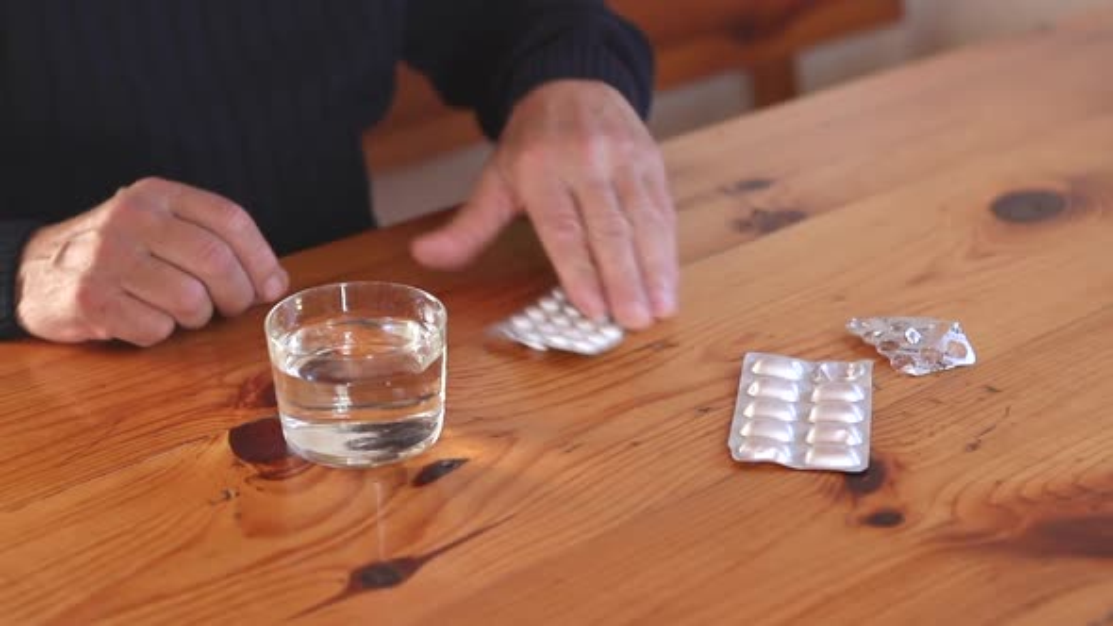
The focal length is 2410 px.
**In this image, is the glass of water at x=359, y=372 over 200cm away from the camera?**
No

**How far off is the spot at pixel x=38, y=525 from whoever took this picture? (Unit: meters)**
The camera is 1.008m from the spot at pixel x=38, y=525.

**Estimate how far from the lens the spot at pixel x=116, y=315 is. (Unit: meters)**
Roughly 1.142m.

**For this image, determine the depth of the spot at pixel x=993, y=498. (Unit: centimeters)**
Around 100.6cm.

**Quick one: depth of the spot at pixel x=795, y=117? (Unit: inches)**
Close to 56.0in.

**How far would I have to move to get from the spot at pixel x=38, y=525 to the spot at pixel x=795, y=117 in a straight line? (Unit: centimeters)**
roughly 58.5cm

